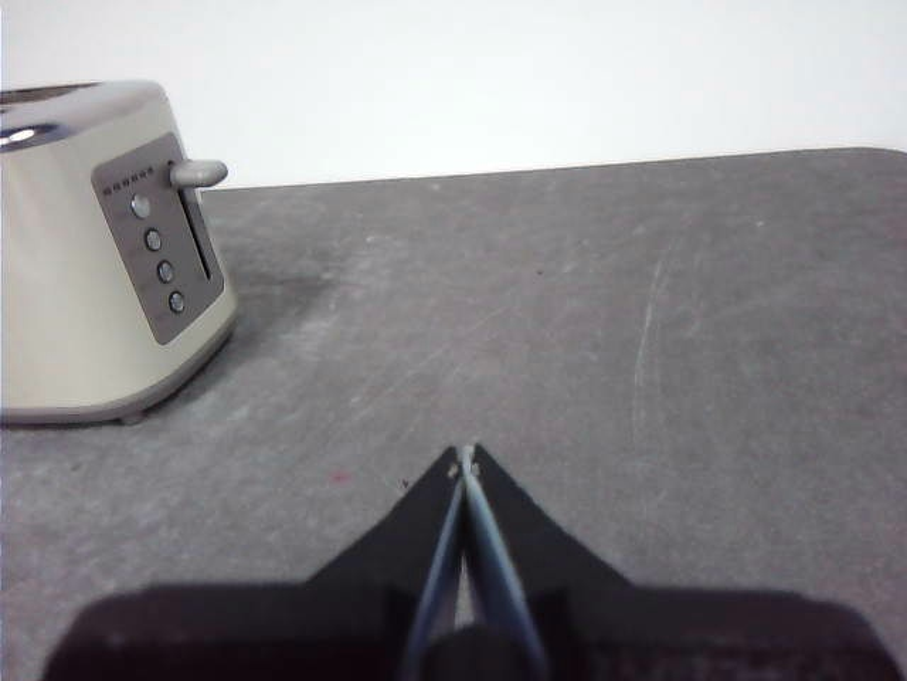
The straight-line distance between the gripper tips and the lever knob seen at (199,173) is 33.0 cm.
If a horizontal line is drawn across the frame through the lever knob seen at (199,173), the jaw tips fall below it.
